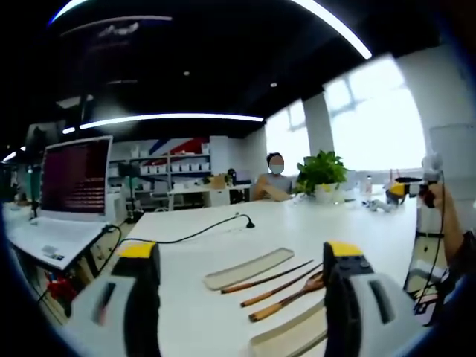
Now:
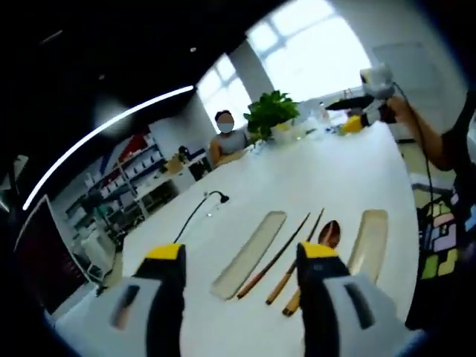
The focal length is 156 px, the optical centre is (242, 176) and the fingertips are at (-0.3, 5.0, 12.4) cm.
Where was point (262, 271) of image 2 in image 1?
[253, 283]
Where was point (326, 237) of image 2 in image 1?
[314, 278]
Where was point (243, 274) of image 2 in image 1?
[236, 278]
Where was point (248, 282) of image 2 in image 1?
[236, 286]
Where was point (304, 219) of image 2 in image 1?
[306, 262]
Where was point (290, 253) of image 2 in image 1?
[281, 280]
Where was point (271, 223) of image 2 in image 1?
[278, 255]
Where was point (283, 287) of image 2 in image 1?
[262, 300]
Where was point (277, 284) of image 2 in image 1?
[258, 296]
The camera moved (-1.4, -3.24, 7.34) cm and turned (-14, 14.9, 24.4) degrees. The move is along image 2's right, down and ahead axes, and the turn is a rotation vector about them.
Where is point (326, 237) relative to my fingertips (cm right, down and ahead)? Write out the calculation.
Same point in image 1: (314, 278)
Lens distortion: too large to triangulate
Depth by eye ~ 22.2 cm
Right of the camera ~ 14.2 cm
Down from the camera ~ 10.4 cm
Offset = (right, down, depth) - fingertips = (14.2, 10.4, 22.2) - (-0.3, 5.0, 12.4) = (14.5, 5.4, 9.8) cm
Between the fingers? no
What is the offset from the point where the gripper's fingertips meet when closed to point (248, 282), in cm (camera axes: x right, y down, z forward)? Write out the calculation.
Same point in image 1: (236, 286)
Lens distortion: large, but it has little effect on this depth
Corrected for the turn = (236, 286) rotated by (14, -14.9, -24.4) degrees = (233, 240)
Parallax in y = 240 - 282 = -42 px
Pixels from centre = 240 - 176 = 64 px
Depth = (focal length * move down - pixels from centre * move ahead) / parallax = (156 * (-3.24) - 64 * 7.34) / (-42) = (-505.44 - 469.76) / (-42) = -975.2 / (-42) = 23.2 cm
Right of the camera ~ 1.1 cm
Down from the camera ~ 19.1 cm
Offset = (right, down, depth) - fingertips = (1.1, 19.1, 23.2) - (-0.3, 5.0, 12.4) = (1.4, 14.1, 10.8) cm
Between the fingers? no
